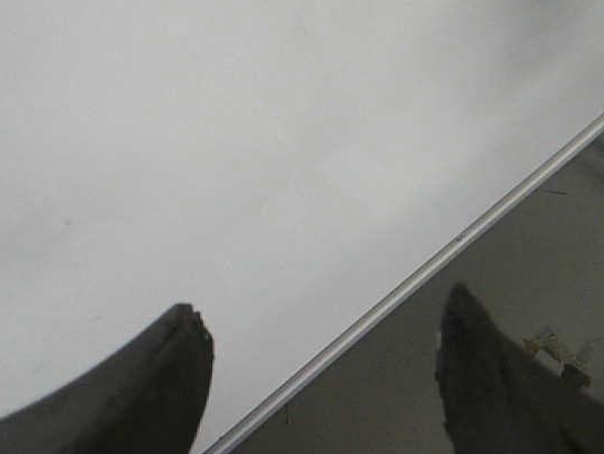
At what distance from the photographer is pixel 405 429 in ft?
3.289

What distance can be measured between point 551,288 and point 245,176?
0.884 m

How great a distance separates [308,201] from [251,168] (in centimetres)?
5.5

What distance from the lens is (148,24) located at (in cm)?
31.0

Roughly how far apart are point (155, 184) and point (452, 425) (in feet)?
0.904

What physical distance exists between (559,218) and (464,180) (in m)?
0.766

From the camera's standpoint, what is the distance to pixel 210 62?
13.14 inches

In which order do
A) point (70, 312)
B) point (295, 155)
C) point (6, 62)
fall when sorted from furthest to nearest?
point (295, 155), point (70, 312), point (6, 62)

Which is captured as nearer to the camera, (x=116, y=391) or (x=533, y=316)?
(x=116, y=391)

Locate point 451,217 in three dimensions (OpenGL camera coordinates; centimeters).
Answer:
(13.1, 0.8, -48.3)

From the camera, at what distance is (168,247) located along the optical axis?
37.1 cm

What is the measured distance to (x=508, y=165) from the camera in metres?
0.490

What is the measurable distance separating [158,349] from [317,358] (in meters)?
0.388

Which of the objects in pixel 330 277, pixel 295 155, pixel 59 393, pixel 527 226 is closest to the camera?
pixel 59 393

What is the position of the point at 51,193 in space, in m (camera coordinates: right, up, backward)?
(-0.142, 0.019, -0.323)

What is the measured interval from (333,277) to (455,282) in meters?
0.720

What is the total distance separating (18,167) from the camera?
310 mm

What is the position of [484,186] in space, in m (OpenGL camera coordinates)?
(0.162, 0.035, -0.487)

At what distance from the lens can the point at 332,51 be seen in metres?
0.367

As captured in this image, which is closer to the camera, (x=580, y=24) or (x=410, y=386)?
(x=580, y=24)

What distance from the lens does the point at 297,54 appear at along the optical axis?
35.7 centimetres

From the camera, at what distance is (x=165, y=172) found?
34.9 cm
